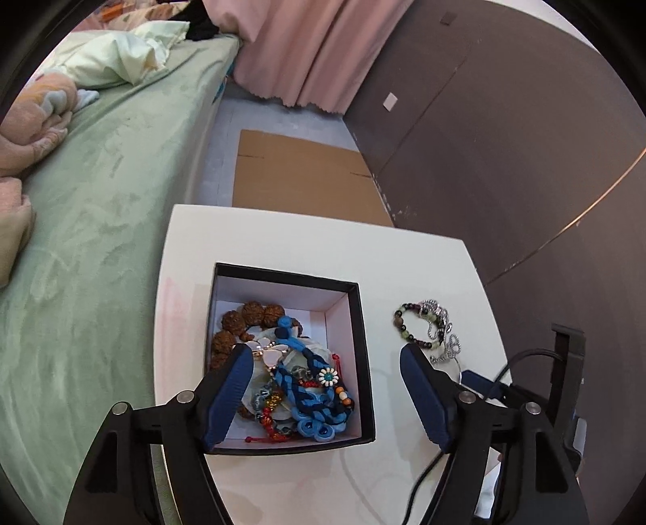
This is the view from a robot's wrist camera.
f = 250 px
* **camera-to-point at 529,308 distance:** 52 cm
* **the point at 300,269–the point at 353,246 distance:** 8 cm
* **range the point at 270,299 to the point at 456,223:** 79 cm
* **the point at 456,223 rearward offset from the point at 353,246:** 48 cm
